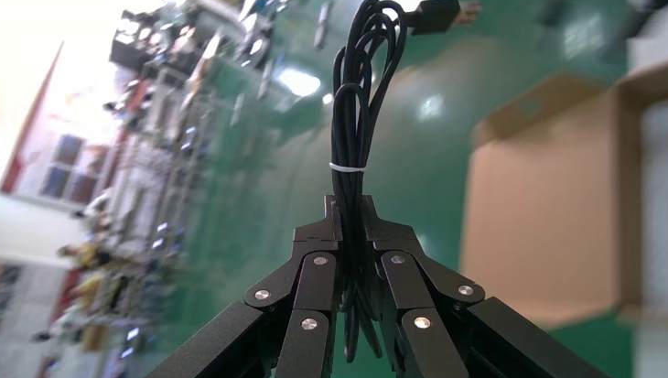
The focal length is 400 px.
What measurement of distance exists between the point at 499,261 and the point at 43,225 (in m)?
4.522

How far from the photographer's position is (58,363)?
3763 mm

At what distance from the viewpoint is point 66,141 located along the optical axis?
12.790ft

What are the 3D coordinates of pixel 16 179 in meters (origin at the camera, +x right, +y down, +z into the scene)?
(-3.099, -0.091, 3.755)

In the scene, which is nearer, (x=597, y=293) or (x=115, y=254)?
(x=597, y=293)

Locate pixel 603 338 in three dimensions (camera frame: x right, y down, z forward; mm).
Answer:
(275, 153, 407)

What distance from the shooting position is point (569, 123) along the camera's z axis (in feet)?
1.527

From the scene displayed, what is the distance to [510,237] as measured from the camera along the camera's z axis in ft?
1.635

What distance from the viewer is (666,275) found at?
14.89 inches

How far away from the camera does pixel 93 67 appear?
400.5 centimetres

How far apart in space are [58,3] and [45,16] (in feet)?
0.619

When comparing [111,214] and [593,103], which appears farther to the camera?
[111,214]

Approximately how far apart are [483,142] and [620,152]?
0.628 feet

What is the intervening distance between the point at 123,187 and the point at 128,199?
125 millimetres

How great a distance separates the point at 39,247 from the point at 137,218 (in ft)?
3.231

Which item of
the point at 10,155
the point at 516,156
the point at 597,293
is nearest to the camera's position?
the point at 597,293

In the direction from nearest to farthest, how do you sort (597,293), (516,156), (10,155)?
(597,293), (516,156), (10,155)

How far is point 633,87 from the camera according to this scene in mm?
418

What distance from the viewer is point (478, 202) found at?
56.9 centimetres

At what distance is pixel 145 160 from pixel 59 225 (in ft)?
3.477

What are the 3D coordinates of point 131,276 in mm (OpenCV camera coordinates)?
(-1982, 859, 3793)

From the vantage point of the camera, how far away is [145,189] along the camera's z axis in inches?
155.88
